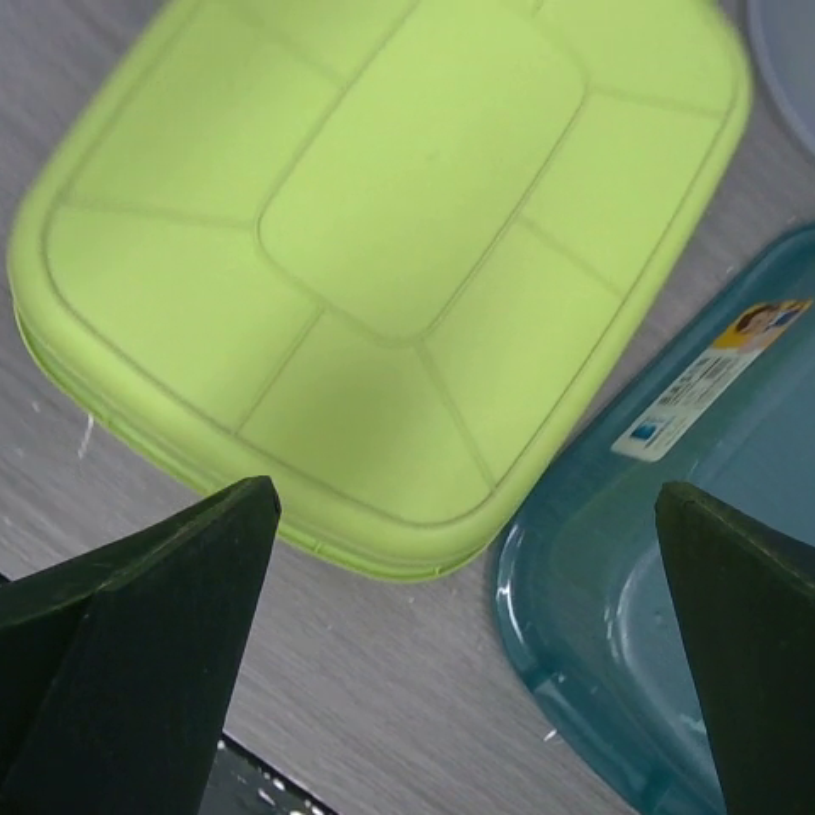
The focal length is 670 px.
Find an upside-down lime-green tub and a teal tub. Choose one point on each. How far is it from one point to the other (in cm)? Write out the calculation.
Upside-down lime-green tub: pixel (382, 257), depth ≈ 27.8 cm
Teal tub: pixel (803, 493), depth ≈ 31.5 cm
Difference across the image ≈ 22.0 cm
Depth difference = 31.5 - 27.8 = 3.7 cm
Distance = √(difference across the image² + depth difference²) = √(22.0² + 3.7²) = 22.3 cm
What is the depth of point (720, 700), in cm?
11.2
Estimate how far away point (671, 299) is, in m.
0.40
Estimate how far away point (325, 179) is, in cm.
27.4
